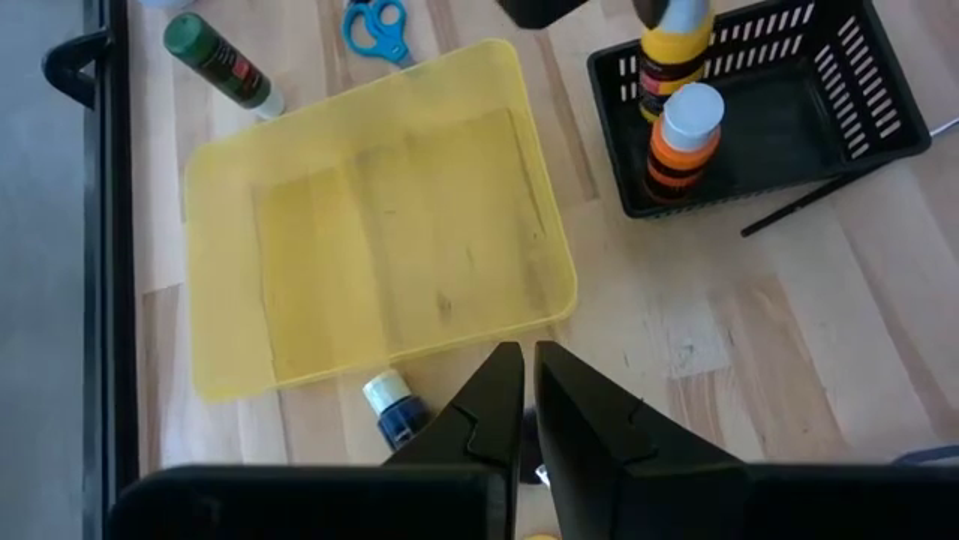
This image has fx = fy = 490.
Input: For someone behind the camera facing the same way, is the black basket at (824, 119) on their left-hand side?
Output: no
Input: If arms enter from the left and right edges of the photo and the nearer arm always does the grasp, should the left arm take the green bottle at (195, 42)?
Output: yes
